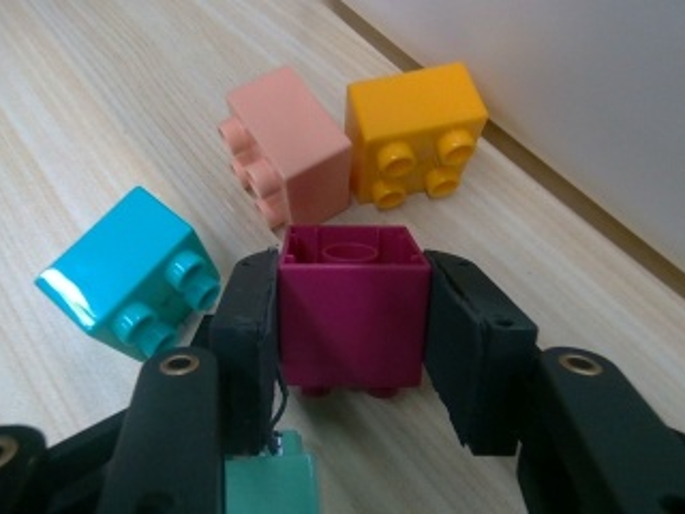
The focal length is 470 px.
### To tow the cyan brick @ x=127, y=266 further from the centre of the photo, which side of it should the rope be tied to, right or left?
a) right
b) left
b) left

### If the photo were cut along a vertical line running between the cyan brick @ x=127, y=266 and the magenta brick @ x=349, y=307, which piece would hold the cyan brick @ x=127, y=266, the right or left one?
a) right
b) left
b) left

### Someone ordered these by distance from the lens, farthest first: the orange brick @ x=414, y=129, then the green brick @ x=272, y=482. Is that wrong or correct?
a) wrong
b) correct
b) correct

### In standard image coordinates, where y grows downward, which of the green brick @ x=272, y=482 or the pink brick @ x=285, y=144 has the larger y value?
a) the pink brick
b) the green brick
b) the green brick

### From the camera's view, does putting your hand on the right side of the pink brick @ x=285, y=144 and pushing move the pink brick @ x=285, y=144 toward the orange brick @ x=414, y=129?
a) yes
b) no
b) no

